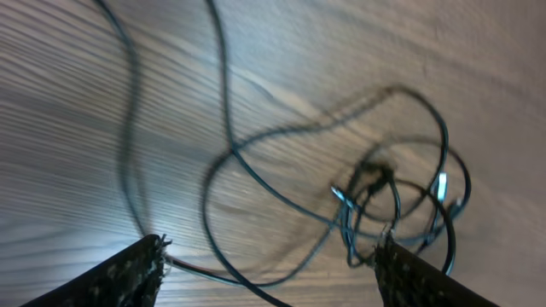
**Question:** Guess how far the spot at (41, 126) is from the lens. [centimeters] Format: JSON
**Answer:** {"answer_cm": 18.8}

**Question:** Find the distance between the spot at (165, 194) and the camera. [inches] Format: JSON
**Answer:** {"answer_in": 9.1}

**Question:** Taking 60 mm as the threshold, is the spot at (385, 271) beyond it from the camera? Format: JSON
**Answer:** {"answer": true}

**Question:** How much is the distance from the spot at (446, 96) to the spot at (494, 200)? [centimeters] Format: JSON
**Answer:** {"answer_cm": 19.4}

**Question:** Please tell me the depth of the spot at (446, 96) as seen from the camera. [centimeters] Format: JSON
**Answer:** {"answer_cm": 29.8}

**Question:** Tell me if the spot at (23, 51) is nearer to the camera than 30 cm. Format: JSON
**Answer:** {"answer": true}

